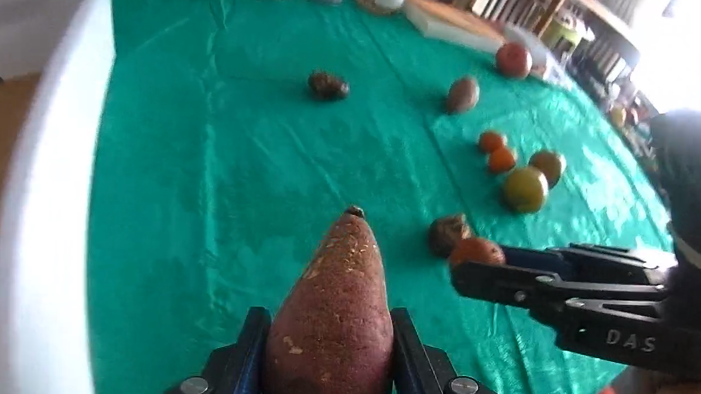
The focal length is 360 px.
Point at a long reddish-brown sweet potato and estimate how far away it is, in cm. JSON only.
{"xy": [331, 353], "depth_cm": 8.6}
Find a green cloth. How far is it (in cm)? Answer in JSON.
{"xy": [272, 141], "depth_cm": 31.2}
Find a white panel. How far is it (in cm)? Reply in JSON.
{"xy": [55, 188], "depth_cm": 15.8}
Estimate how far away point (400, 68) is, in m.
0.45
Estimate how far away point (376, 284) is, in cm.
10.7
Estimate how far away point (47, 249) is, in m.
0.14
